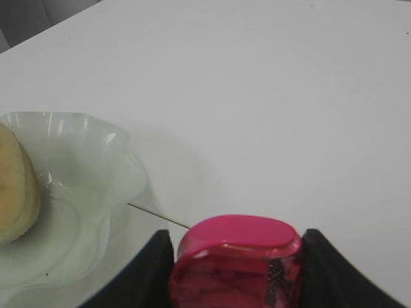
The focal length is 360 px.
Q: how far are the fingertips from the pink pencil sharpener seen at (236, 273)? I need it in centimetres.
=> approximately 2.1 centimetres
